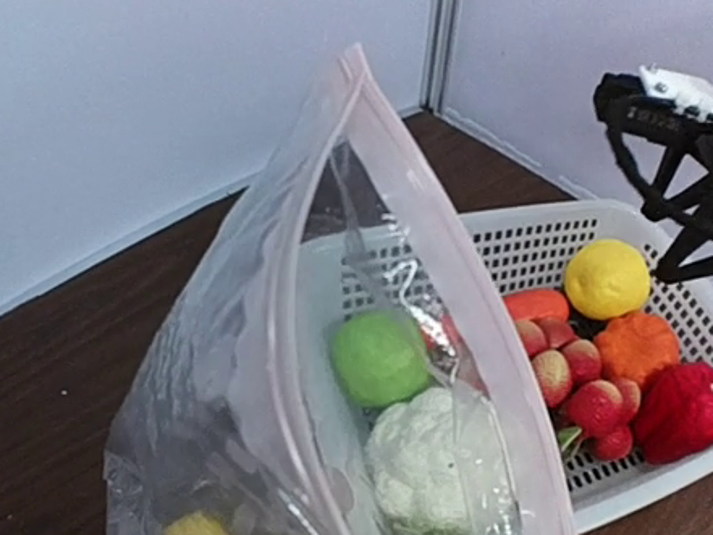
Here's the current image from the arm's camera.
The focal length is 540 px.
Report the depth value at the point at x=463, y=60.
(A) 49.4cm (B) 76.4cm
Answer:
B
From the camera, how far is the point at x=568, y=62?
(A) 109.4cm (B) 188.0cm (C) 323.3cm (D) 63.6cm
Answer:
D
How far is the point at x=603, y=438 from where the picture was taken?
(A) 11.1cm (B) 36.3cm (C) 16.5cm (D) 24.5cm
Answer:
B
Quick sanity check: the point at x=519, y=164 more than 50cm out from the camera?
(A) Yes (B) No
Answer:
A
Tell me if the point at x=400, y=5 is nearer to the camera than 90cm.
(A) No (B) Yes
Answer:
B
